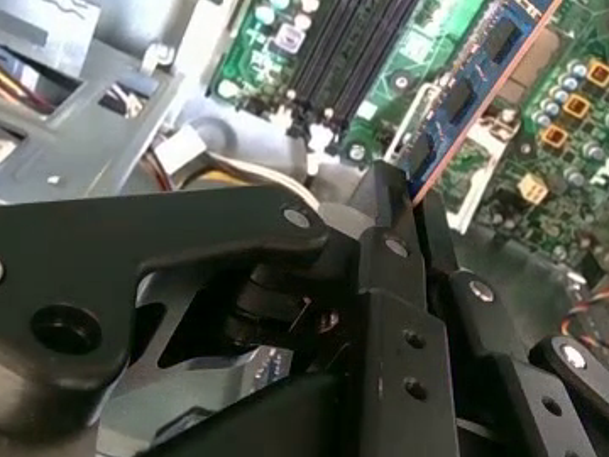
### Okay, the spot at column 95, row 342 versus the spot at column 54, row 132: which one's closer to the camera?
the spot at column 95, row 342

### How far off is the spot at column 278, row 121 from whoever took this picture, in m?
0.322 m

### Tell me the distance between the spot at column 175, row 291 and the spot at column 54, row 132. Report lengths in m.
0.177 m

